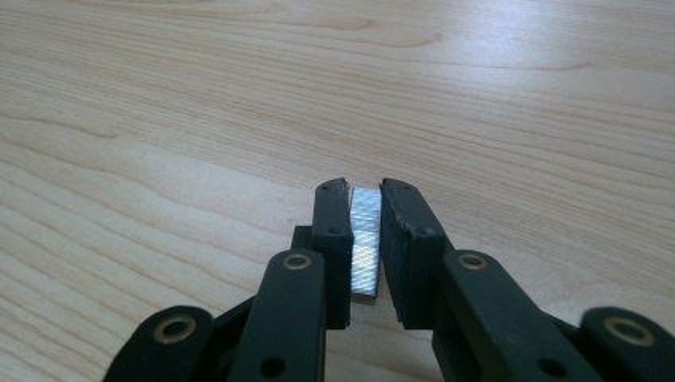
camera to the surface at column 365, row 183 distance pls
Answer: 131 millimeters.
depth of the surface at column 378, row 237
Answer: 93 millimeters.
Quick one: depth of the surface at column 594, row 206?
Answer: 122 millimeters.
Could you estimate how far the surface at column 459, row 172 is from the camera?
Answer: 131 millimeters.
